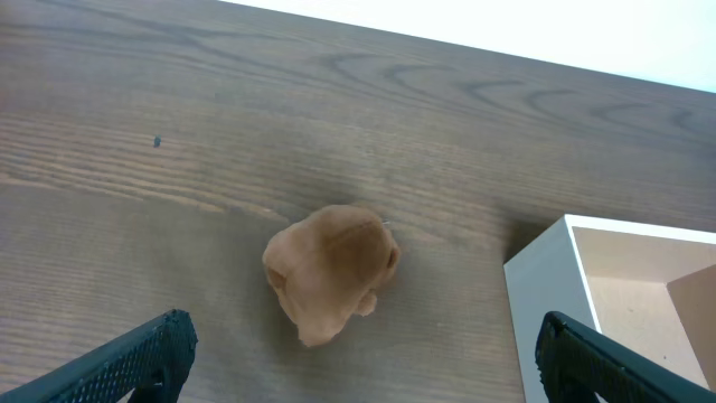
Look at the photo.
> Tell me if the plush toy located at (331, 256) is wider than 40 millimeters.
yes
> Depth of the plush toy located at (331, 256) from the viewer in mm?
about 257 millimeters
